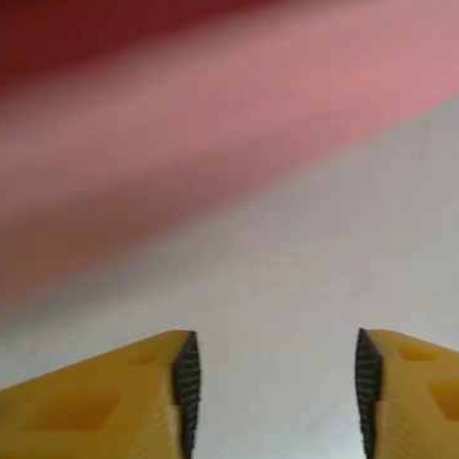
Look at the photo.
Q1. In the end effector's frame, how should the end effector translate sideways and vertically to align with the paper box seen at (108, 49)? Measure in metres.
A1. 0.053 metres left, 0.039 metres up

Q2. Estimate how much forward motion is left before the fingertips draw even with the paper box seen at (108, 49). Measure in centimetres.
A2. 8.6 centimetres

